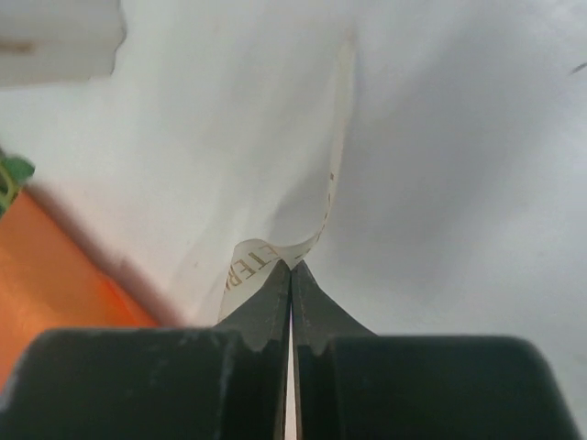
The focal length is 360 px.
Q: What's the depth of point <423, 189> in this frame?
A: 5.9 in
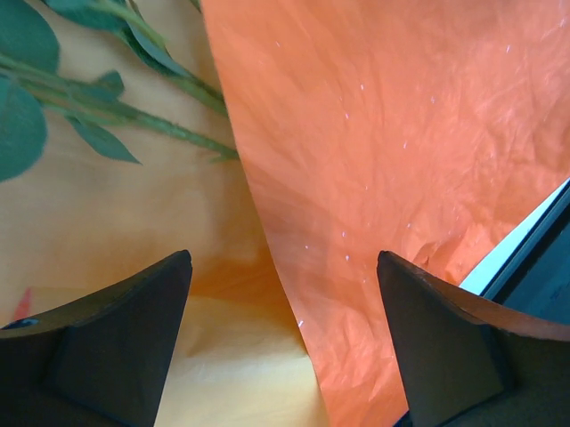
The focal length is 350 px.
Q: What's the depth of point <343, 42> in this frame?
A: 7.0 in
